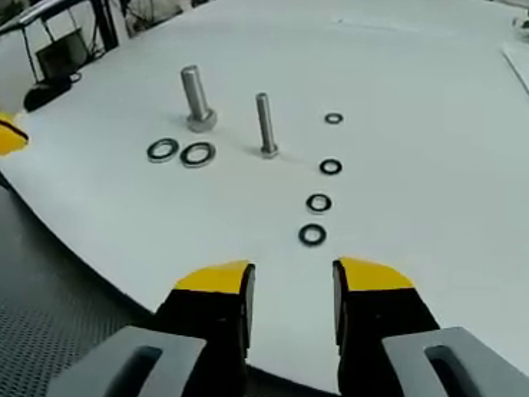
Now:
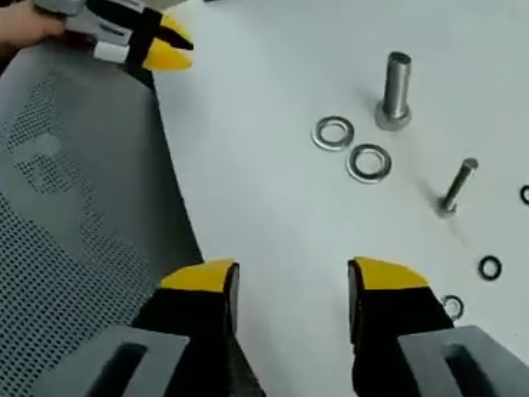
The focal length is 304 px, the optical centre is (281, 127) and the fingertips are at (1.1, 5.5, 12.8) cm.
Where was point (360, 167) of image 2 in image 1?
[192, 159]
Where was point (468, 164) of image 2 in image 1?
[260, 97]
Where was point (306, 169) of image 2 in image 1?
[150, 180]
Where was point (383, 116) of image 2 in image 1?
[195, 123]
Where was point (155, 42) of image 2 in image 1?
out of view
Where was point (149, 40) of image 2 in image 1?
out of view
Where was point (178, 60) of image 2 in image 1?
[16, 141]
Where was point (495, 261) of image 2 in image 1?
[332, 161]
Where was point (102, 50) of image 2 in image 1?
out of view
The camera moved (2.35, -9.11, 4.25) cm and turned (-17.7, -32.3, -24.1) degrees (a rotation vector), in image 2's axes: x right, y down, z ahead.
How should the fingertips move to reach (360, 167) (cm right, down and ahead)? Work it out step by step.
In image 1: (192, 159)
Lens distortion: small
With the camera's turn undone = (192, 159) rotated by (17.7, 32.3, 24.1) degrees = (380, 61)
Disparity in y = 61 - 167 = -106 px
Pixels from centre = 61 - 127 = -66 px
Depth = (focal length * move down - pixels from centre * move ahead) / disparity = (304 * (-9.11) - (-66) * 4.25) / (-106) = (-2769.44 - (-280.5)) / (-106) = -2488.94 / (-106) = 23.5 cm
Right of the camera: about 6.3 cm
Down from the camera: about 3.2 cm
From the fingertips = (right, down, depth) - fingertips = (6.3, 3.2, 23.5) - (1.1, 5.5, 12.8) = (5.2, -2.3, 10.7) cm
Between the fingers? no
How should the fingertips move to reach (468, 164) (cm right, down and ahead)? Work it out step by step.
In image 1: (260, 97)
Lens distortion: large, but it has little effect on this depth
With the camera's turn undone = (260, 97) rotated by (17.7, 32.3, 24.1) degrees = (491, 18)
Disparity in y = 18 - 164 = -146 px
Pixels from centre = 18 - 127 = -109 px
Depth = (focal length * move down - pixels from centre * move ahead) / disparity = (304 * (-9.11) - (-109) * 4.25) / (-146) = (-2769.44 - (-463.25)) / (-146) = -2306.19 / (-146) = 15.8 cm
Right of the camera: about 11.3 cm
Down from the camera: about 2.2 cm
From the fingertips = (right, down, depth) - fingertips = (11.3, 2.2, 15.8) - (1.1, 5.5, 12.8) = (10.2, -3.3, 3.0) cm
Between the fingers? no
